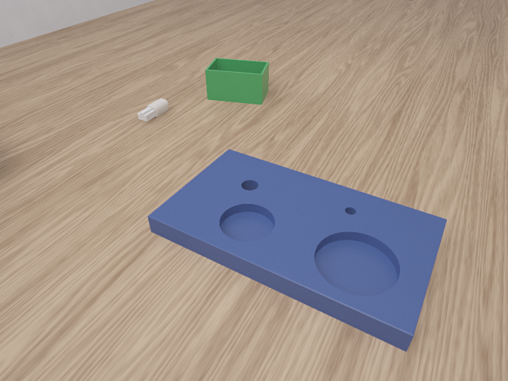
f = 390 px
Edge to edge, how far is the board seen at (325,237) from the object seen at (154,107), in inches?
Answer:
approximately 4.5 inches
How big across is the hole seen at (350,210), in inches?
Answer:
approximately 0.3 inches
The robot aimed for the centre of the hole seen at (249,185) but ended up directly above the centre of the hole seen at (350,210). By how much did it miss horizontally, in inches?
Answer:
approximately 3.1 inches
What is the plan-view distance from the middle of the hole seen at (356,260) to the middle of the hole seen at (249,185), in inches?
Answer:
approximately 4.0 inches
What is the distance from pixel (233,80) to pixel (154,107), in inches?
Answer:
approximately 3.7 inches
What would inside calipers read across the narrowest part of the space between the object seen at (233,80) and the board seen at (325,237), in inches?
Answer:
approximately 4.9 inches
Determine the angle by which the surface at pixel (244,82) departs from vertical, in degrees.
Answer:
approximately 0 degrees
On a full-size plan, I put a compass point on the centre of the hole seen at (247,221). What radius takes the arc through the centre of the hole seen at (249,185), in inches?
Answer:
approximately 1.6 inches
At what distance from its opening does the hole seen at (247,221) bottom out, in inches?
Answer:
approximately 0.3 inches
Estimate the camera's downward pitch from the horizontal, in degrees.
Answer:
approximately 38 degrees
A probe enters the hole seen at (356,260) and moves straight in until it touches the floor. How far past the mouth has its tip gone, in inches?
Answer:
approximately 0.3 inches
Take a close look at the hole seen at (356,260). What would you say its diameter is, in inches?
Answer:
approximately 2.0 inches
